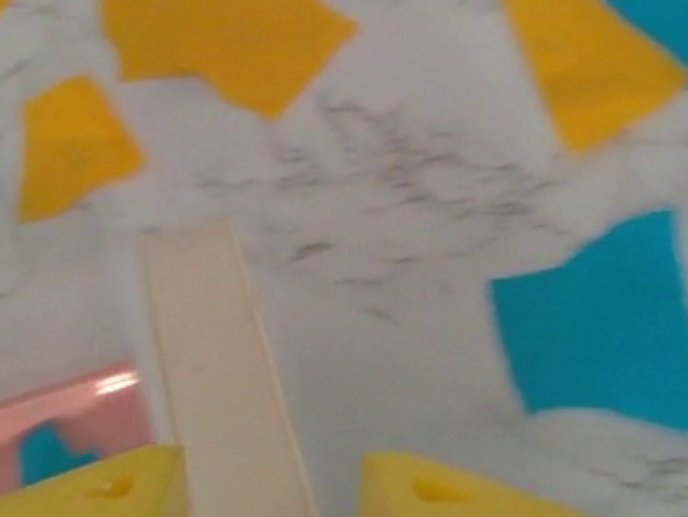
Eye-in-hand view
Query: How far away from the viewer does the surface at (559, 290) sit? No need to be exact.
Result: about 28 centimeters
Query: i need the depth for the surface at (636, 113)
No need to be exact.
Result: about 30 centimeters
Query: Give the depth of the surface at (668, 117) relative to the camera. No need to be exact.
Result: about 30 centimeters
